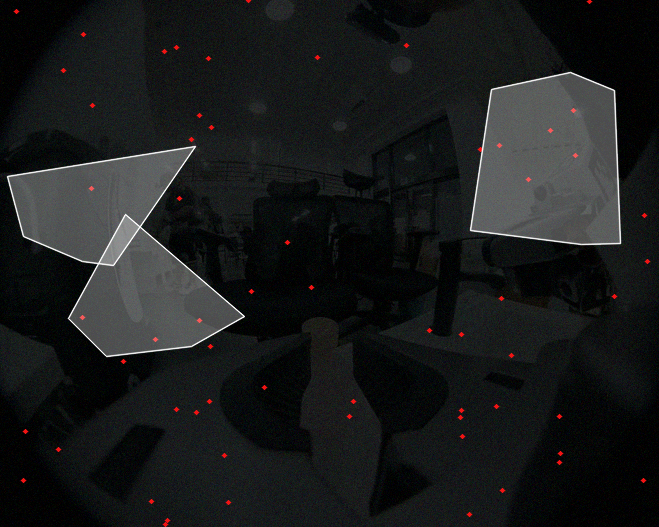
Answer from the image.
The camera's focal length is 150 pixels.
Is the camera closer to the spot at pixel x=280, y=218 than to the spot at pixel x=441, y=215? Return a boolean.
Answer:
true
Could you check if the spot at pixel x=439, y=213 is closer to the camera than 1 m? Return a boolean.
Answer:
false
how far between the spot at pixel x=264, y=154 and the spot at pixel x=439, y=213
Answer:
5.96 m
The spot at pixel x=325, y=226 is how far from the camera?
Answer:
0.94 m
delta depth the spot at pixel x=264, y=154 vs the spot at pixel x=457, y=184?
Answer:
1.65 m
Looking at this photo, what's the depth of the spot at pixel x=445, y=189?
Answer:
3.35 m
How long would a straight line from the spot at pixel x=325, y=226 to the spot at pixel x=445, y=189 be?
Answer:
4.24 m
